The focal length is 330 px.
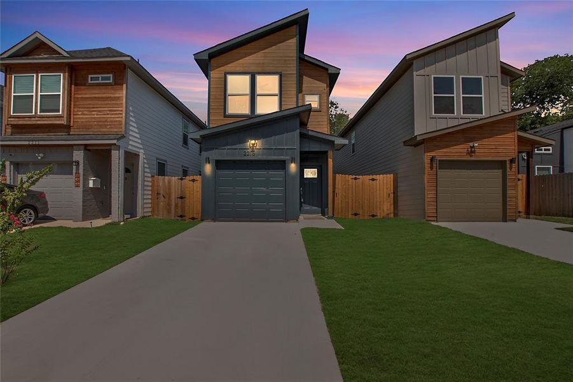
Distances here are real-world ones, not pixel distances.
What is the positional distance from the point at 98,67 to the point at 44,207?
598 cm

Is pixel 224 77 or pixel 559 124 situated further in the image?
pixel 559 124

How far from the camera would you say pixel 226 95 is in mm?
14992

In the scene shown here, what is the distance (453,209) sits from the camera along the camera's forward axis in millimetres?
13312

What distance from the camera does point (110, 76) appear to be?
13.6 metres

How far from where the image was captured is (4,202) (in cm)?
561

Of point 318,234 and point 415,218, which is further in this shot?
point 415,218

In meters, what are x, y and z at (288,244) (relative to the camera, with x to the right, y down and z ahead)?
(0.05, 1.40, 8.63)

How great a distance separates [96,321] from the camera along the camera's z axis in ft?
12.8

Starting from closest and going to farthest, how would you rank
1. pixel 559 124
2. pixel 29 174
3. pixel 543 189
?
pixel 29 174 → pixel 543 189 → pixel 559 124

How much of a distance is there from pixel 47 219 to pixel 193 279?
11.6m

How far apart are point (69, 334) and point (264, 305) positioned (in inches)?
87.5

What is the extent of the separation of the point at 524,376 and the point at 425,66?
543 inches

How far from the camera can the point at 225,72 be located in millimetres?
15070

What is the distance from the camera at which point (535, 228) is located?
1180cm

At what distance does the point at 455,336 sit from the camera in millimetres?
3412

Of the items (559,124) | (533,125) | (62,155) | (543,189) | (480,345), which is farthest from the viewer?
(533,125)

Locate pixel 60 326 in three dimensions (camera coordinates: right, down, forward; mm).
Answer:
(-2559, 1532, 3756)

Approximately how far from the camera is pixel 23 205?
12.2 m

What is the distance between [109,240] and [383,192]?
36.8 feet

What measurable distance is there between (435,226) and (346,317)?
8.99 meters

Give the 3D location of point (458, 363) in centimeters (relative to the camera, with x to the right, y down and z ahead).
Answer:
(150, 150, 289)

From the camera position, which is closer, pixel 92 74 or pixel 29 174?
pixel 29 174
